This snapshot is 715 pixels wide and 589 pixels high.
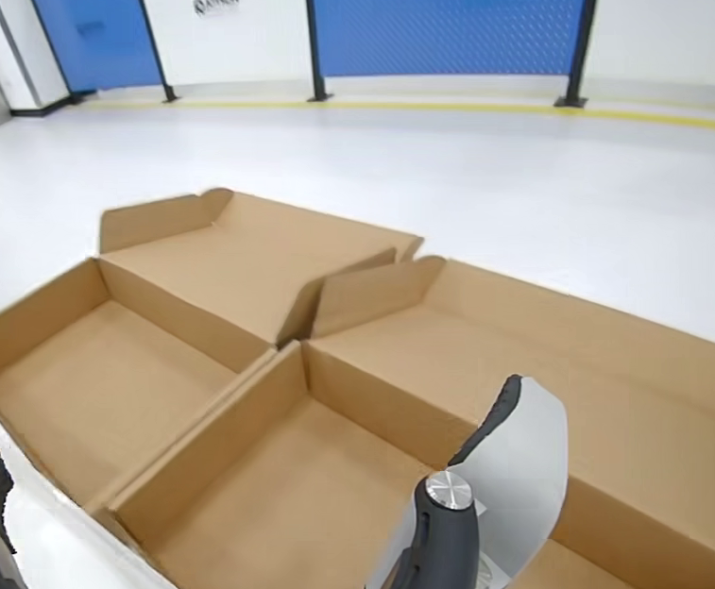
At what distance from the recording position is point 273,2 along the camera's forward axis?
3.147 meters

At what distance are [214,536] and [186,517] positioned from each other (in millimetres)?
28

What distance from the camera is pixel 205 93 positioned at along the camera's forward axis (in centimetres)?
372.2

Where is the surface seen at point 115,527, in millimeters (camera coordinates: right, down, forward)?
(-171, 165, 275)

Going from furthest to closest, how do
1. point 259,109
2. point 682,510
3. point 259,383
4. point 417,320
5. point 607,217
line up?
point 259,109 → point 607,217 → point 417,320 → point 259,383 → point 682,510

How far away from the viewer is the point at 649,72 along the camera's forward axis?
2553mm

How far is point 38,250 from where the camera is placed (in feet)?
6.295

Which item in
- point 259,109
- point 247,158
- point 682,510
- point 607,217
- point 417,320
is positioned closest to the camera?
point 682,510

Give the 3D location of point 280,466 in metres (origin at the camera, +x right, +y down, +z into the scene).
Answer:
(-0.067, 0.146, 0.367)

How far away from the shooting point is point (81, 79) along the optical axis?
12.564ft

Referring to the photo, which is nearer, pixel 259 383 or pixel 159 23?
pixel 259 383

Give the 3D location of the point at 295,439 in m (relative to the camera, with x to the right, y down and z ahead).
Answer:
(-0.058, 0.128, 0.390)

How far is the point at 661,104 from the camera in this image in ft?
8.580

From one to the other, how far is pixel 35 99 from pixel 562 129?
13.284 ft

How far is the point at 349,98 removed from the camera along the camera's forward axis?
3.326 meters

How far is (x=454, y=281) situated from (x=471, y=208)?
157.1 centimetres

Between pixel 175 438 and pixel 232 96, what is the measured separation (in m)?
3.834

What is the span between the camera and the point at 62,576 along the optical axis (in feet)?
0.935

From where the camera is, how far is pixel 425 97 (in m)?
3.149

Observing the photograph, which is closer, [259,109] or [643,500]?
[643,500]

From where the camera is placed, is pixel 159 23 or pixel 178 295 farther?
pixel 159 23

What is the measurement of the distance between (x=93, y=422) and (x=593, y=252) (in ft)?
5.545

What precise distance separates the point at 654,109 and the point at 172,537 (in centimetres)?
299.0
